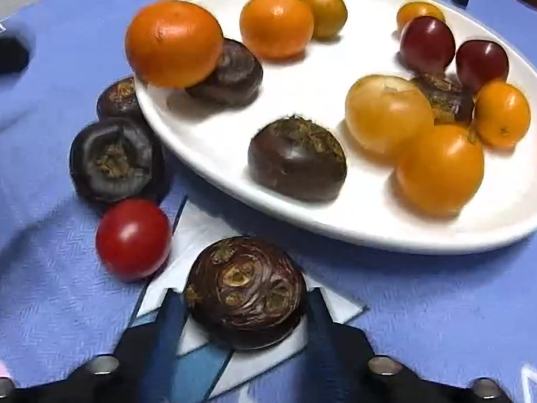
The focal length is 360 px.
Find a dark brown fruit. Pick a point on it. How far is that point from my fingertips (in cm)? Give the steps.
Where the fingertips would meet: pixel (248, 305), depth ≈ 12.9 cm
Dark brown fruit: pixel (244, 290), depth ≈ 11.1 cm
Ahead = object depth - fingertip depth = 11.1 - 12.9 = -1.8 cm
Right of the fingertips ≈ -0.1 cm
Down from the fingertips ≈ -1.0 cm
Straight-line distance = √(ahead² + right² + down²) = √((-1.8)² + (-0.1)² + (-1.0)²) = 2.1 cm
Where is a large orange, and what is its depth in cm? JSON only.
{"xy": [173, 43], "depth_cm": 13.6}
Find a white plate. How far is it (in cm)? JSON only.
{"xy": [525, 187], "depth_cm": 13.8}
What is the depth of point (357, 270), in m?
0.135
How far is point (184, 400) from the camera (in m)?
0.107
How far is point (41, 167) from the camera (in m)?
0.175
